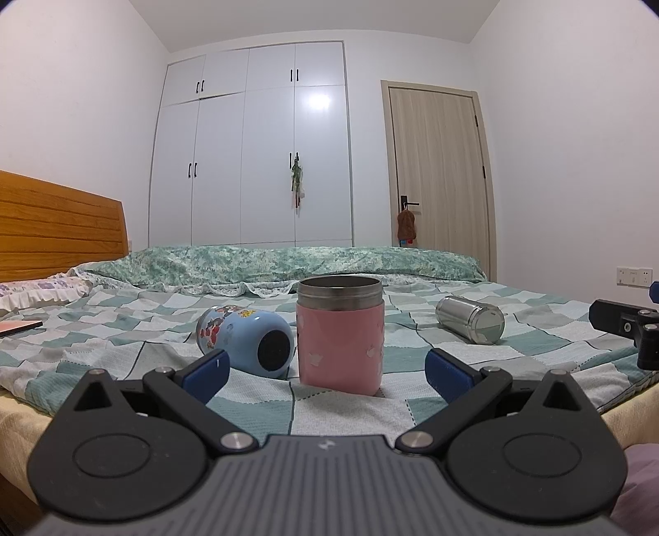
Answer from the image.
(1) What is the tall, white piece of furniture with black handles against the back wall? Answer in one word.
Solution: Wardrobe
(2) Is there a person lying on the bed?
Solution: No, nobody is lying on the bed.
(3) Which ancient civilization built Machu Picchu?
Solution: The Inca
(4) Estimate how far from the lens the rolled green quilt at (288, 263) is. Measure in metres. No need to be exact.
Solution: I'd estimate 1.2 m.
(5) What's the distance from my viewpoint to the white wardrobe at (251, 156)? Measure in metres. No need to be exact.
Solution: About 2.3 m.
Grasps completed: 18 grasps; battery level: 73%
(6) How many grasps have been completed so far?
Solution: 18 grasps have been completed.
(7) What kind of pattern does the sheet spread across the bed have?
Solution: Checkered patches
